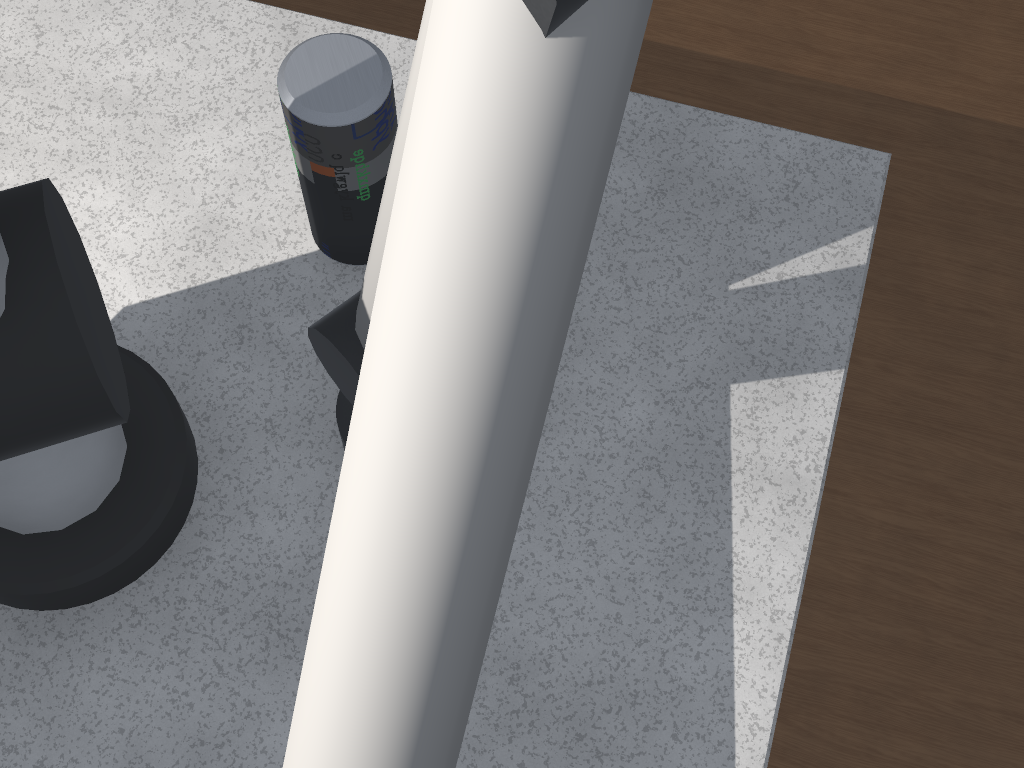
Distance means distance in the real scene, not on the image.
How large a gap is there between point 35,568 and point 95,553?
2.8 centimetres

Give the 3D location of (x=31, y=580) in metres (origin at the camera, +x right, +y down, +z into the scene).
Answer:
(-0.220, 0.090, 0.613)

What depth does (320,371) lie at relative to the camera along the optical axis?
0.698 metres

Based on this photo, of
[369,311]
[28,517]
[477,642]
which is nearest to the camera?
[477,642]

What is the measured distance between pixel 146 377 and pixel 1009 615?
3.527 feet

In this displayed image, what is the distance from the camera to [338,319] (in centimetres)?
56.8

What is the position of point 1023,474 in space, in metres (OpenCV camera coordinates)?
(0.571, 0.101, 1.494)

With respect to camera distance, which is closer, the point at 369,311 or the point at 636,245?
the point at 369,311

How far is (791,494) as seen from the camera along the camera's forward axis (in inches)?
26.44

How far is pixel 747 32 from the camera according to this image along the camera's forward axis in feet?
5.756

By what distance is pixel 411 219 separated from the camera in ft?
0.868

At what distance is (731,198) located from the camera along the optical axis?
74.6 cm

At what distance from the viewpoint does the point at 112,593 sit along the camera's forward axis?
641mm

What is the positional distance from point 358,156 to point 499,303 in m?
0.385

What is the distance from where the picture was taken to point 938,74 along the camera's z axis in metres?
1.729

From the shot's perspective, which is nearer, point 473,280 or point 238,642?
point 473,280

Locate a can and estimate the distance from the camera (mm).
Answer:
(340, 137), 615 mm

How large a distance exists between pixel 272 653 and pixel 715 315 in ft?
0.944
